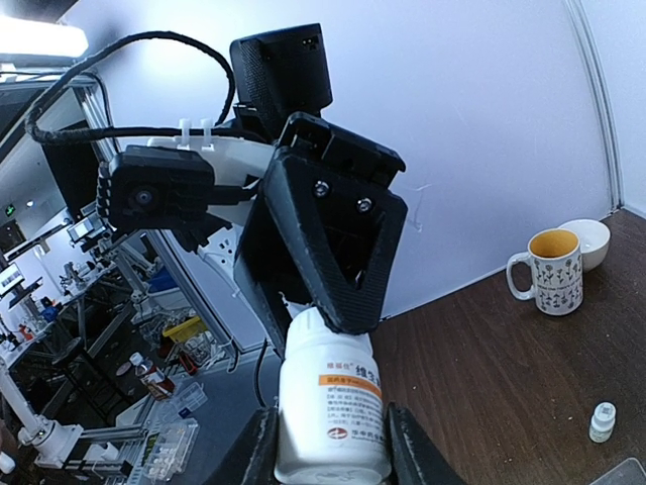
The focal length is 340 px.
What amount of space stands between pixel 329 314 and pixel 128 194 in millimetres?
100

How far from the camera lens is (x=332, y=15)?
52.6cm

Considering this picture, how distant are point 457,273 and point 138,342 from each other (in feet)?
11.849

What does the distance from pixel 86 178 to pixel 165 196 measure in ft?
2.457

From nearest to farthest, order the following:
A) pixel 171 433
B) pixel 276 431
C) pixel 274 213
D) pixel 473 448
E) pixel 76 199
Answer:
pixel 276 431 < pixel 274 213 < pixel 473 448 < pixel 171 433 < pixel 76 199

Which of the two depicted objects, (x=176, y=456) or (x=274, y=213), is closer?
(x=274, y=213)

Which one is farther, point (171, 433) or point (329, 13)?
point (171, 433)

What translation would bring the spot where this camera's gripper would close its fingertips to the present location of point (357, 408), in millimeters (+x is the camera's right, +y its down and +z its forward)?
(6, -11, -10)

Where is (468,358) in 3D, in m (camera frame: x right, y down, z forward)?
(0.226, 0.189, 0.496)

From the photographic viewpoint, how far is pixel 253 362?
2.426 feet

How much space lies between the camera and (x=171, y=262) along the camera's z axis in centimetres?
69.8

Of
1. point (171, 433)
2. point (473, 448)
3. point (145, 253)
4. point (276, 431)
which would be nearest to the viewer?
point (276, 431)

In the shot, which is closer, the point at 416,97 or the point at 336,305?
the point at 336,305

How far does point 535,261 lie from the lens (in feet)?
1.482

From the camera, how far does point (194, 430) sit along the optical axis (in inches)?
22.86

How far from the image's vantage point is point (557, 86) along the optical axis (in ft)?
1.836

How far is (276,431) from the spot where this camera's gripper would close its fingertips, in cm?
2.1

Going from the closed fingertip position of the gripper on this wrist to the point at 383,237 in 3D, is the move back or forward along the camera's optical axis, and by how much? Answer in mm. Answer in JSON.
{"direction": "forward", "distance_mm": 53}

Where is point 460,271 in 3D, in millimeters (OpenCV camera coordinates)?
(289, 68, 706)

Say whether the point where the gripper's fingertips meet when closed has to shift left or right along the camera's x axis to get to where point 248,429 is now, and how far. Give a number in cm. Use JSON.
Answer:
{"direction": "left", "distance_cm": 2.2}

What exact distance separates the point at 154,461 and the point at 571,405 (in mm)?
700

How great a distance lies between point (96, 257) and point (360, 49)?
13.882 ft

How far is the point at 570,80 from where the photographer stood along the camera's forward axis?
0.552m

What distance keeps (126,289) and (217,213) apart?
422.9 cm

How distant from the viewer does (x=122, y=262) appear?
119.2cm

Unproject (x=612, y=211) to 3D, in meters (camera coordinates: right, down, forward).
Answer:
(0.698, -0.069, 0.637)

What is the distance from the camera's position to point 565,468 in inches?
10.38
